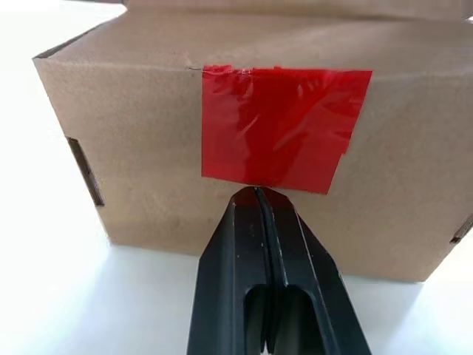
Query: Give your best guess for how wide the red tape is.
Result: 3.9 centimetres.
